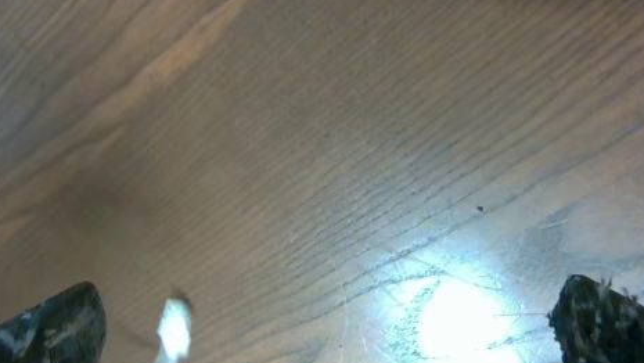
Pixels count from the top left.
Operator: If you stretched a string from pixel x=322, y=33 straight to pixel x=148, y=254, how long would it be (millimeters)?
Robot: 183 millimeters.
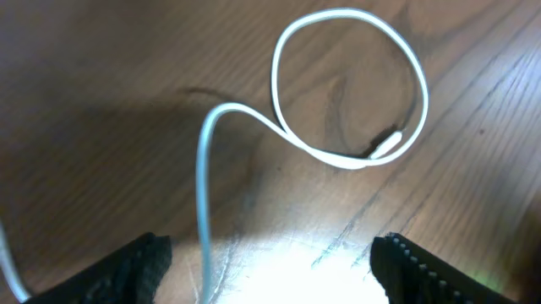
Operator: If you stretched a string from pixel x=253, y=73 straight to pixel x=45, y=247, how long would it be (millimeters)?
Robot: 143 millimeters.
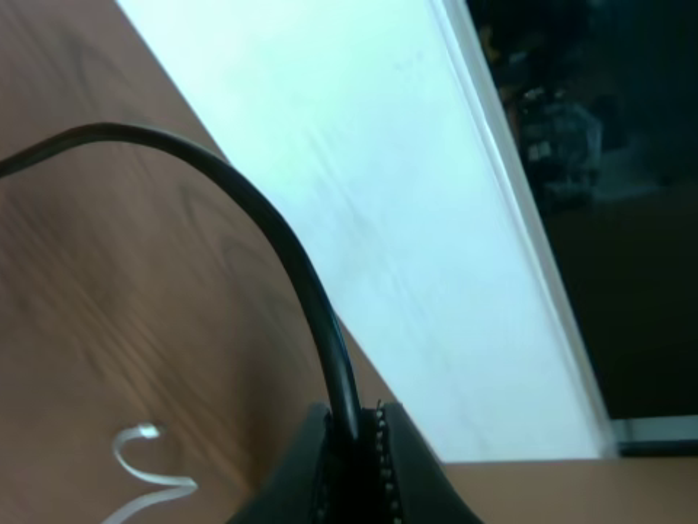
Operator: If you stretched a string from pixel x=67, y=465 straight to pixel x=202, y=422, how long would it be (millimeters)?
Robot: 161 millimeters.
